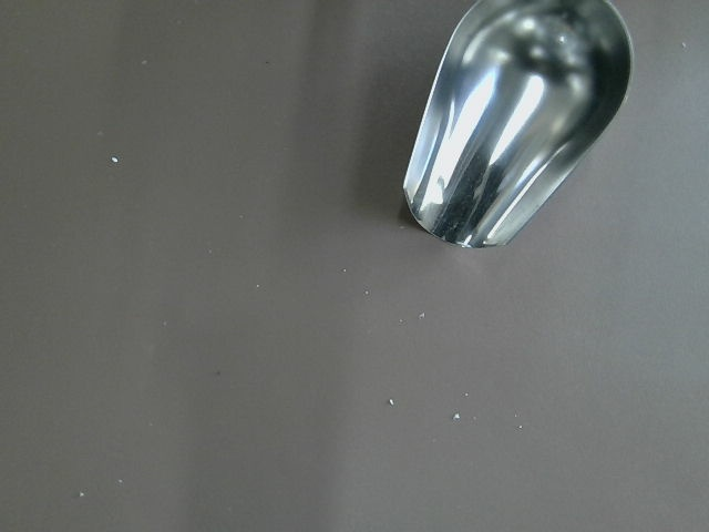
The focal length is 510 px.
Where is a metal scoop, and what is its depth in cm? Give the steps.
Pixel: (533, 78)
Edges: (432, 89), (591, 142)
Span in the image = √((591 − 432)² + (142 − 89)²) = 168 px
Real span ≈ 9.2 cm
Distance from the camera = focal length × real span / span in the image = 510 × 9.2 / 168 = 27.9 cm
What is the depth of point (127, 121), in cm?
32.0
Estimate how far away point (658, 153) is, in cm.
30.8
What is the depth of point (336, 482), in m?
0.308
